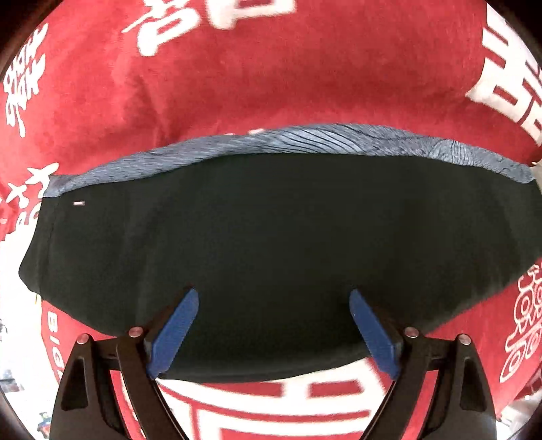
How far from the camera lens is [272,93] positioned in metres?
0.172

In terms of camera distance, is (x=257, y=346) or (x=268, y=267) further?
(x=268, y=267)

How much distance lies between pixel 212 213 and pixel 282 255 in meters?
0.081

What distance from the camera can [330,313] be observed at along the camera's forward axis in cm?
14.1

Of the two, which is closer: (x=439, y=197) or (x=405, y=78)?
(x=405, y=78)

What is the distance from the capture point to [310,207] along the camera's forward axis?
0.613ft

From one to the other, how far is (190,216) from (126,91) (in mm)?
162

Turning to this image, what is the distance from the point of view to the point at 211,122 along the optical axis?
203 millimetres

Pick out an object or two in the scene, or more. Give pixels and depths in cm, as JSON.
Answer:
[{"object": "black pants", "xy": [271, 244], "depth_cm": 17.5}, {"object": "red blanket", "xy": [271, 68], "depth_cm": 14.4}, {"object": "blue-grey patterned waistband", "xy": [305, 142], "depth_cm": 21.3}]

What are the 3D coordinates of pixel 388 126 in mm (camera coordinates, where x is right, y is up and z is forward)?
(138, 126, 199)

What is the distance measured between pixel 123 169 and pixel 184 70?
17.4 centimetres

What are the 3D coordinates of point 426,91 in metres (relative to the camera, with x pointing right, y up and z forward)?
(0.163, 0.148, 0.138)

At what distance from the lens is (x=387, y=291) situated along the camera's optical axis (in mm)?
142

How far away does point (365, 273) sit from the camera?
15.3 centimetres

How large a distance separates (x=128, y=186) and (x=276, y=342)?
0.263m

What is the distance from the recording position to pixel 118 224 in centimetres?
20.8

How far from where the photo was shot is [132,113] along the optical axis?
17.0 centimetres
